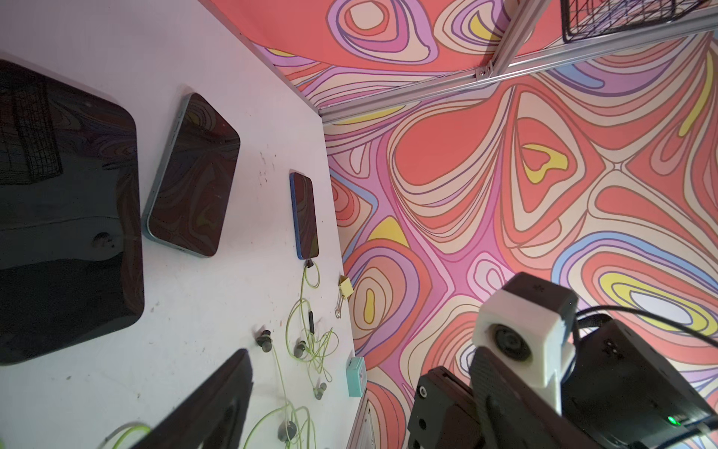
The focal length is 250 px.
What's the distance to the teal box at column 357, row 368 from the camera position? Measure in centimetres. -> 58.7 cm
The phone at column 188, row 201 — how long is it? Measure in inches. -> 5.9 in
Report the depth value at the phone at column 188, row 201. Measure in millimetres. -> 232 mm
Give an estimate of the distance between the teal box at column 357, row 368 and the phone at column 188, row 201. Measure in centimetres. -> 51.6 cm
